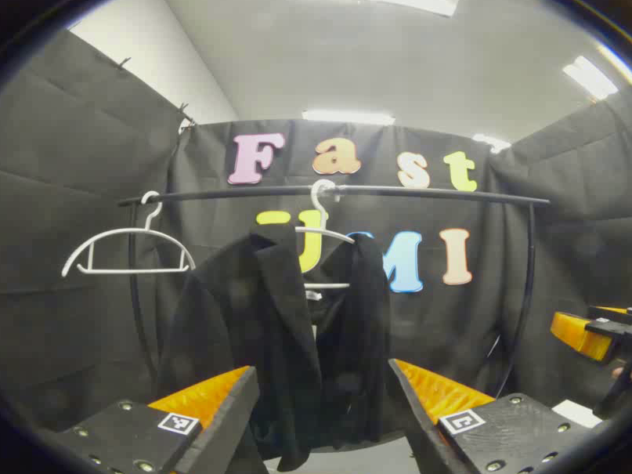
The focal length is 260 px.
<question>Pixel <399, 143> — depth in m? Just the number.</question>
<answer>1.176</answer>
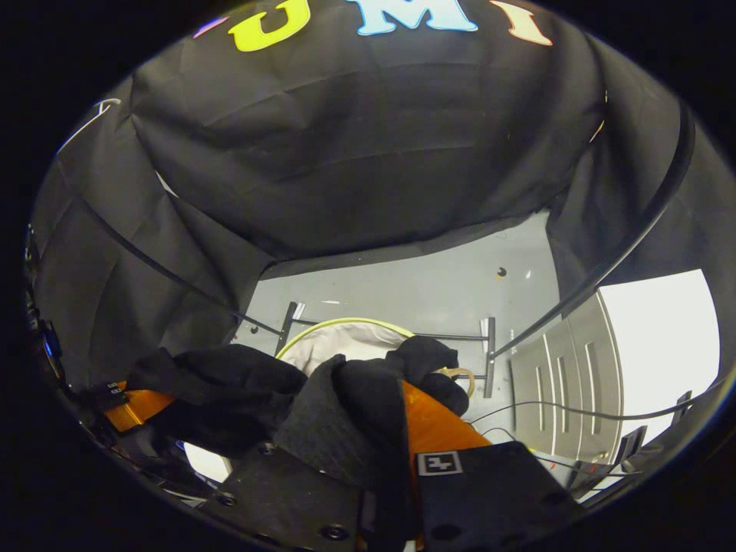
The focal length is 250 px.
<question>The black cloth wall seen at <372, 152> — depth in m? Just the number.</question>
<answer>0.668</answer>
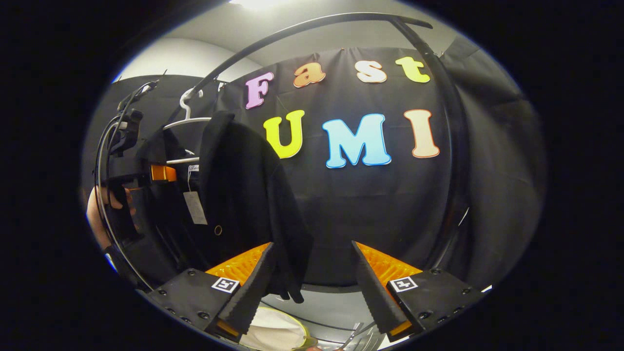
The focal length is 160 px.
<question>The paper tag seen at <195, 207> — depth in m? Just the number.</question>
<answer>0.276</answer>
